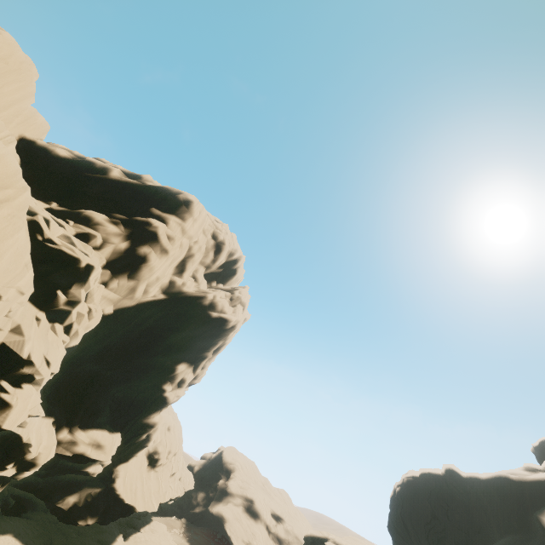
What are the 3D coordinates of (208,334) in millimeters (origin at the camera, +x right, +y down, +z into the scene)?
(-8250, 7923, 34969)

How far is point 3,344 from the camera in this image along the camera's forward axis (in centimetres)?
1371

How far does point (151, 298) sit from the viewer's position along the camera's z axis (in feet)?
92.1

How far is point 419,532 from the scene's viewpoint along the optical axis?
3938 centimetres

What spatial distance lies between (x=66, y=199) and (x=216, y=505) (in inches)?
3542

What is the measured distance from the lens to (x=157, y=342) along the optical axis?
103 feet

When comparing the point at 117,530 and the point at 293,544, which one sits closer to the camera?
the point at 117,530

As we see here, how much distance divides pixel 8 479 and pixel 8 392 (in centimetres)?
1634

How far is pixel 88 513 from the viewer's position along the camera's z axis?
98.4ft

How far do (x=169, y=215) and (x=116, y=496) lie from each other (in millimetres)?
33531

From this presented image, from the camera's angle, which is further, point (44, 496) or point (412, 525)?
point (412, 525)

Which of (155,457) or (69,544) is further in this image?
(155,457)

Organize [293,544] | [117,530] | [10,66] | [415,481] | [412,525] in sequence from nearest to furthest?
[10,66]
[117,530]
[412,525]
[415,481]
[293,544]

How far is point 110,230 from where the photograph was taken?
2200 centimetres

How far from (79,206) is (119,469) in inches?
1285

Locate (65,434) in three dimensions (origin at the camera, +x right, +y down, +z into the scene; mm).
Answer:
(-19940, 15664, 26312)

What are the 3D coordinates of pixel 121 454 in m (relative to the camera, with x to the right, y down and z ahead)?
(-19.57, 23.54, 35.28)

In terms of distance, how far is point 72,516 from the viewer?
97.0 feet

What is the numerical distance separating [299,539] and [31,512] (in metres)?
74.3

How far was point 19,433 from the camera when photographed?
65.7 ft

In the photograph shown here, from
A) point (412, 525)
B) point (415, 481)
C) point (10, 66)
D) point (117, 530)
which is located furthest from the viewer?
point (415, 481)

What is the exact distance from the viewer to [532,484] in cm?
3250

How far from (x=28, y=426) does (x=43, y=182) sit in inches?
757
